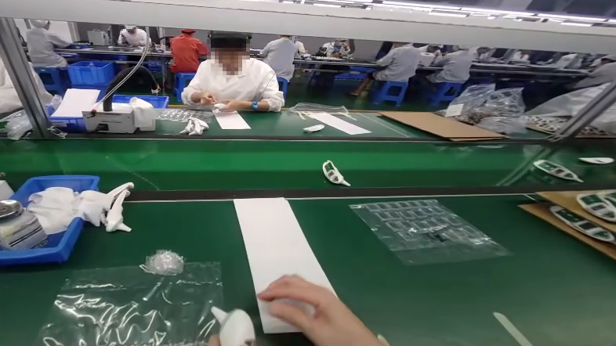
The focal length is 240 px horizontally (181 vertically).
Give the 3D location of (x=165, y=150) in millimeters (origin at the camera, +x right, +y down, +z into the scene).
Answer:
(-532, -99, 840)

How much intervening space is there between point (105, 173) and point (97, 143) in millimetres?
190

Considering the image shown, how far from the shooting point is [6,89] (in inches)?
22.32

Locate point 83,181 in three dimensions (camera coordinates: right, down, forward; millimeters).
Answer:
(-454, 41, 409)

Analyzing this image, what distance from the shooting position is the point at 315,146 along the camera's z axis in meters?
1.161

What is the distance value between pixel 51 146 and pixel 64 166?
0.469 feet

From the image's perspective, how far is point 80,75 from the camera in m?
2.032

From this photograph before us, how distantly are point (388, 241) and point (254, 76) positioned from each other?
0.952m

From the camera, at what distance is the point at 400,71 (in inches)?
168.00

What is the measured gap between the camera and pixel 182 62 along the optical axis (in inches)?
101.70

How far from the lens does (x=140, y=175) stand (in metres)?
0.860

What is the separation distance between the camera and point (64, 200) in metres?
0.384

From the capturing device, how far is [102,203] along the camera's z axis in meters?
0.390

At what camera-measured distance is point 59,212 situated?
362mm

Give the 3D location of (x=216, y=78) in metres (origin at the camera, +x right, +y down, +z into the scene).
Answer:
(-0.417, -0.604, 1.052)
